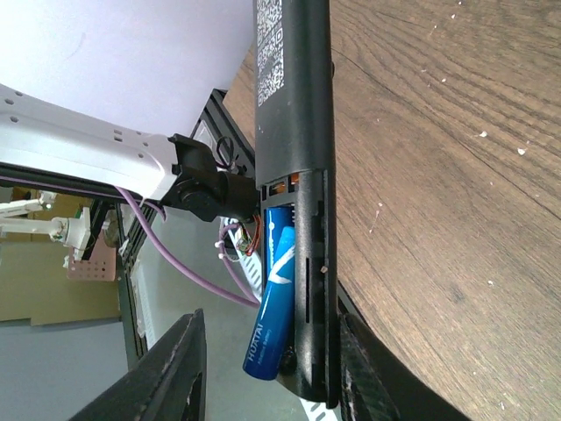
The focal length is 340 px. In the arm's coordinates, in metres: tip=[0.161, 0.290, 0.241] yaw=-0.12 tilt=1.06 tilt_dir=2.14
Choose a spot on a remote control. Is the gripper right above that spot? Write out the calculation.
Remote control: pixel (294, 88)
Where the gripper would land: (284, 333)
Offset right in the picture ≈ 0.015 m
Offset up in the picture ≈ 0.067 m
Picture right, in the arm's axes = (cos(yaw), sin(yaw)) = (cos(-0.12), sin(-0.12)) = (0.993, -0.120)
Picture up, in the arm's axes = (-sin(yaw), cos(yaw)) = (0.120, 0.993)
Move = offset right × picture right + offset up × picture up = 0.015 × (0.993, -0.120) + 0.067 × (0.120, 0.993) = (0.023, 0.065) m
Goal = tip + move = (0.161, 0.290) + (0.023, 0.065) = (0.184, 0.355) m
Length of the move = √(0.023² + 0.065²) = 0.069 m
Lined up (within 0.02 m)? 0.069 ≥ 0.02, so no
